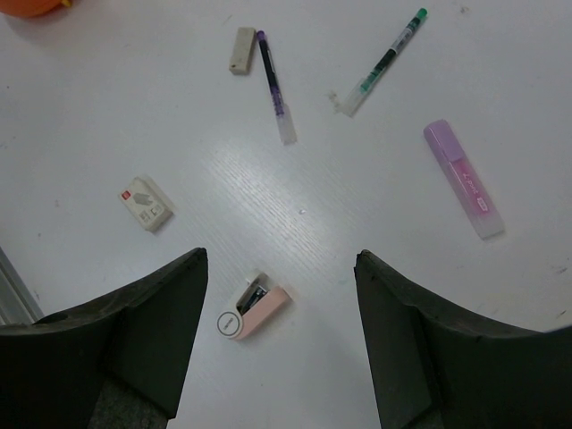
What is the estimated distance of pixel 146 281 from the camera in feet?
0.34

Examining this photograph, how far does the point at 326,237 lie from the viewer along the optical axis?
0.34m

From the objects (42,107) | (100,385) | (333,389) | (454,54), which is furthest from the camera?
(42,107)

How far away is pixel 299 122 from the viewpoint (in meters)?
0.37

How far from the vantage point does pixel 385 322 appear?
99mm

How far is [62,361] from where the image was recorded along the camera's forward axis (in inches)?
2.26

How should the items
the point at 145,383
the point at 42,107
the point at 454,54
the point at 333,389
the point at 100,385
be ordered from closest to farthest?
the point at 100,385 < the point at 145,383 < the point at 333,389 < the point at 454,54 < the point at 42,107

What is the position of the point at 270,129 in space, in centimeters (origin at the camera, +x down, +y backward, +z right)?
(-8.9, -37.7, -2.5)

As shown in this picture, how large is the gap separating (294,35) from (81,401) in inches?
16.14

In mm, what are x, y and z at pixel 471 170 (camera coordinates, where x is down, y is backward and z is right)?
(-38, -321, 163)

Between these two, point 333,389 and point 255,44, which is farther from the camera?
point 255,44

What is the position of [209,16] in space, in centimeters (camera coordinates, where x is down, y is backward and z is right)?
(-23.8, -42.4, -10.3)

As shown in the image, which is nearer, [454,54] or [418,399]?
[418,399]

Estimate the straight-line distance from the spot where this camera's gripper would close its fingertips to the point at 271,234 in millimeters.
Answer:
204

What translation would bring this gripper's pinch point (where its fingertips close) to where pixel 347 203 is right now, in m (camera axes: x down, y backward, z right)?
(-0.028, -0.197, 0.058)

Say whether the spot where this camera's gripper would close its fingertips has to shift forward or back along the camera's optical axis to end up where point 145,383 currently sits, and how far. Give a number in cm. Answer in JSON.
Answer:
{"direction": "back", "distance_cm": 6.1}

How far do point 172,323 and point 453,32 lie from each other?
39.7 cm

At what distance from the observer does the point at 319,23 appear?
395 mm

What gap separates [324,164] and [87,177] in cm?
27.6

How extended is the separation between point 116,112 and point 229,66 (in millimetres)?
148

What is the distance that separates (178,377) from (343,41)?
375 millimetres

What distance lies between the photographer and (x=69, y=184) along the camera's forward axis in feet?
1.34

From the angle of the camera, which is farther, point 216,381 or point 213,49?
point 213,49

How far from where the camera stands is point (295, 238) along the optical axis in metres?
0.35

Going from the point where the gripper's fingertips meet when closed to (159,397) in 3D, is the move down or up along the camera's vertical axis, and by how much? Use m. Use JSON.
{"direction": "down", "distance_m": 0.033}

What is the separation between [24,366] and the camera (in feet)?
0.17

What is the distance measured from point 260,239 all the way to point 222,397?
0.15 metres
